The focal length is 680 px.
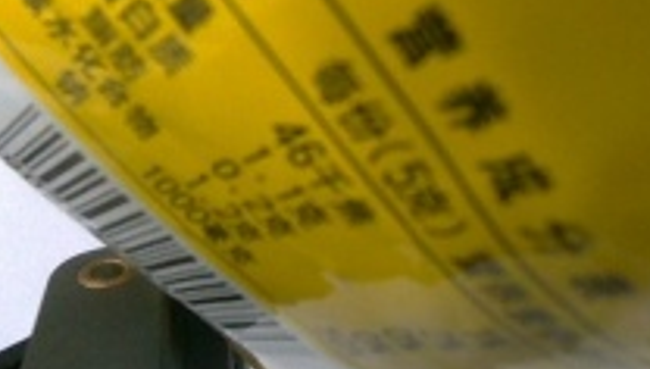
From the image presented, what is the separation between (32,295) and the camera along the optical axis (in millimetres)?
146

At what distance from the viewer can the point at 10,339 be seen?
0.141m

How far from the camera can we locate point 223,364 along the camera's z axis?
8.2cm

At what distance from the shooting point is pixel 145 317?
7.7cm

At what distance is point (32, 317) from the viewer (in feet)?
0.471
